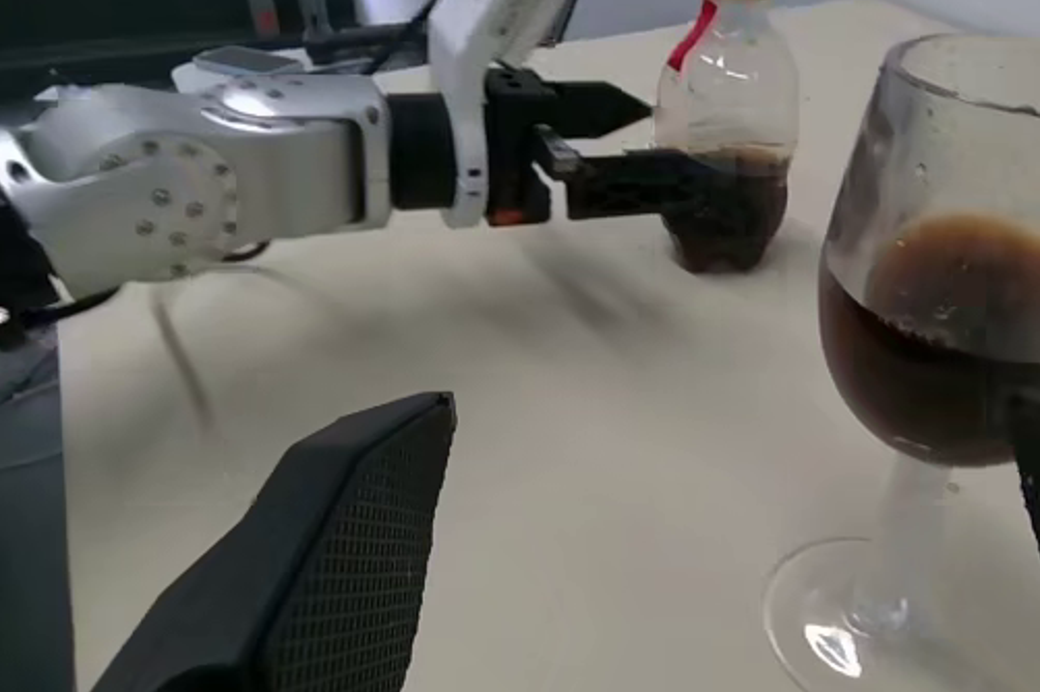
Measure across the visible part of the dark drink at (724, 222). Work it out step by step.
True size ~ 6.2 cm
Edges: (721, 270), (731, 151)
Size in pixels = sqrt((731 - 721)**2 + (270 - 151)**2) = 119 px
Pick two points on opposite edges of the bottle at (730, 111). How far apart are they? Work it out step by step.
True size ~ 6.8 cm
Edges: (655, 111), (796, 111)
Size in pixels = 796 - 655 = 141 px
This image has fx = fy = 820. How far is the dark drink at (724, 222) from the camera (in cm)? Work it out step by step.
Distance from the camera = focal length * true size / size in pixels = 820 * 6.2 / 119 = 42.7 cm
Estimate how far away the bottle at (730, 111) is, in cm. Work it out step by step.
Distance from the camera = focal length * true size / size in pixels = 820 * 6.8 / 141 = 39.5 cm
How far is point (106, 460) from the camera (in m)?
0.31
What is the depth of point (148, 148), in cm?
27.8
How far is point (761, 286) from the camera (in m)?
0.41
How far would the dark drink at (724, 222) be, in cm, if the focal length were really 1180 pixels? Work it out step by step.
Distance from the camera = focal length * true size / size in pixels = 1180 * 6.2 / 119 = 61.5 cm
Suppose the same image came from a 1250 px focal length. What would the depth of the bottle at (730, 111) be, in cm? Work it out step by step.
Distance from the camera = focal length * true size / size in pixels = 1250 * 6.8 / 141 = 60.3 cm
